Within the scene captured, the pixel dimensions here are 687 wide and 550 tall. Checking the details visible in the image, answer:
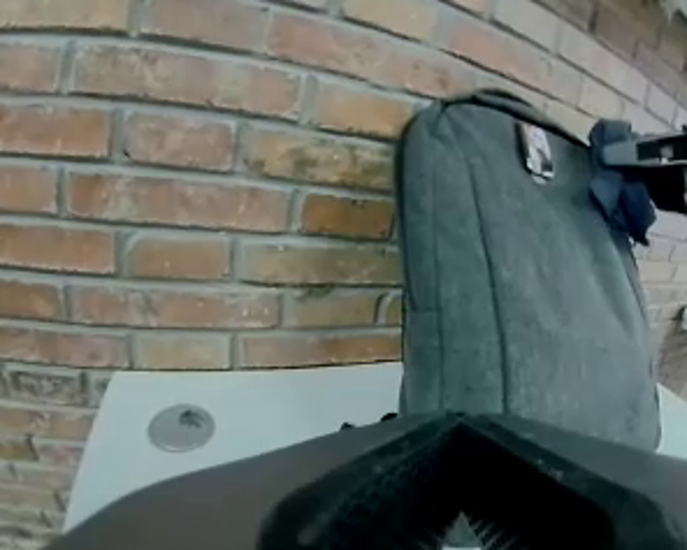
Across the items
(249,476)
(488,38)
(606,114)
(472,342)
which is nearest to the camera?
(249,476)

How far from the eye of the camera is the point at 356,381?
1.482 feet

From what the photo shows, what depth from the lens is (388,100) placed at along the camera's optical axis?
0.357 metres

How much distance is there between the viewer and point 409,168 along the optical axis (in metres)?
0.287

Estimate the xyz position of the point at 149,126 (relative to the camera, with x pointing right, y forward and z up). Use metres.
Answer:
(-0.195, 0.324, 0.137)

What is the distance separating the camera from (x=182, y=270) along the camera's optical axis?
38.6 cm

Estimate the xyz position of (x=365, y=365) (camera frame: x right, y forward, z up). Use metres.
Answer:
(0.027, 0.485, -0.126)

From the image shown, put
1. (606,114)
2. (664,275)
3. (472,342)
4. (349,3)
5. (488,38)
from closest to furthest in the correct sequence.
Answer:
1. (472,342)
2. (349,3)
3. (488,38)
4. (606,114)
5. (664,275)

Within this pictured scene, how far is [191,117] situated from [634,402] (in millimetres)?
489

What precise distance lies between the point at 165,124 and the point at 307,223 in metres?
0.176

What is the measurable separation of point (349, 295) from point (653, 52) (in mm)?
666

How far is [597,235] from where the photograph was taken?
281 mm

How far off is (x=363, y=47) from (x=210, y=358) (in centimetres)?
39.3

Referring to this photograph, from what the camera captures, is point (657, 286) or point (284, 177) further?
point (657, 286)

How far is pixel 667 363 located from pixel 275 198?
4.063 feet

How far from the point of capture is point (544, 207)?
29.1 cm

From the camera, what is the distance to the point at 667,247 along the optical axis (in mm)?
580

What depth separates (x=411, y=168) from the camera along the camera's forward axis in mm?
285

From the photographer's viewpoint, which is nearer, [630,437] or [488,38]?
[630,437]

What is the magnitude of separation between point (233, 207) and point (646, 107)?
0.680 m

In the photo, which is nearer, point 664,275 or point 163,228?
point 163,228

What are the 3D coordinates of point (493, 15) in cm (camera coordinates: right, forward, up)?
(16.2, 33.0, 31.8)

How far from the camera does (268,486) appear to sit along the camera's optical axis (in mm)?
74
